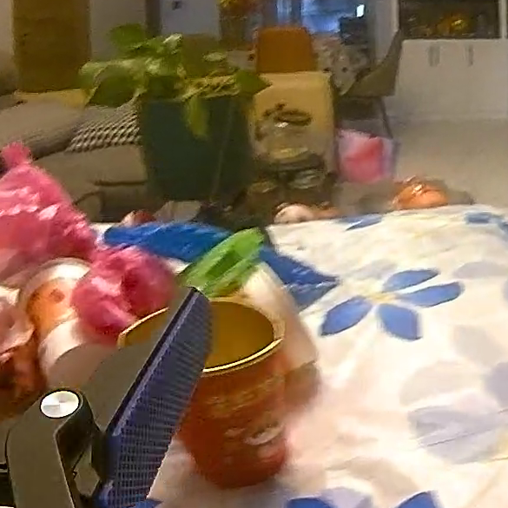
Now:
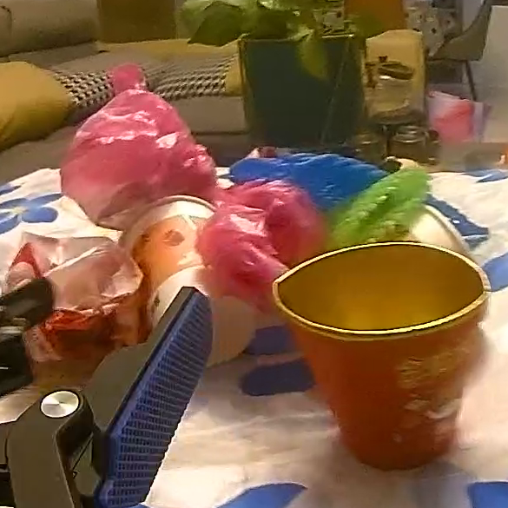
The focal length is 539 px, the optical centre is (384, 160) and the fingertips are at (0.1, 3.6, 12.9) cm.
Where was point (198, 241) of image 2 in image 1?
[73, 299]
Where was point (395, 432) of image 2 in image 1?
[224, 455]
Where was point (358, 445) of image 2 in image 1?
[200, 466]
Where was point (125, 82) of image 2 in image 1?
[14, 159]
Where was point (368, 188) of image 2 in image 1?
[211, 250]
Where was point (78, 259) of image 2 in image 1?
out of view
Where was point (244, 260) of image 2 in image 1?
[103, 316]
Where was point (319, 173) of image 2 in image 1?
[170, 238]
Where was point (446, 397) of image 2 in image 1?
[261, 426]
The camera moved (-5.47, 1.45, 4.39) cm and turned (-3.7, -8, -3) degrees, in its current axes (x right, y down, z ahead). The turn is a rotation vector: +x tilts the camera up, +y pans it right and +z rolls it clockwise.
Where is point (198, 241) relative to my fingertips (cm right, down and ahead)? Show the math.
Same point in image 1: (73, 299)
Lens distortion: too large to triangulate
Depth by eye ~ 25.3 cm
Right of the camera ~ -9.2 cm
Down from the camera ~ 4.0 cm
Offset = (right, down, depth) - fingertips = (-9.2, 4.0, 25.3) - (0.1, 3.6, 12.9) = (-9.3, 0.4, 12.4) cm
If I closed now, would that point be between the fingertips? no
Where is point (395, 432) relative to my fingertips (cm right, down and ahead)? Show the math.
Same point in image 1: (224, 455)
Lens distortion: too large to triangulate
Depth by eye ~ 19.0 cm
Right of the camera ~ 0.4 cm
Down from the camera ~ 10.5 cm
Offset = (right, down, depth) - fingertips = (0.4, 10.5, 19.0) - (0.1, 3.6, 12.9) = (0.3, 6.9, 6.1) cm
If I closed now, would that point be between the fingertips? no
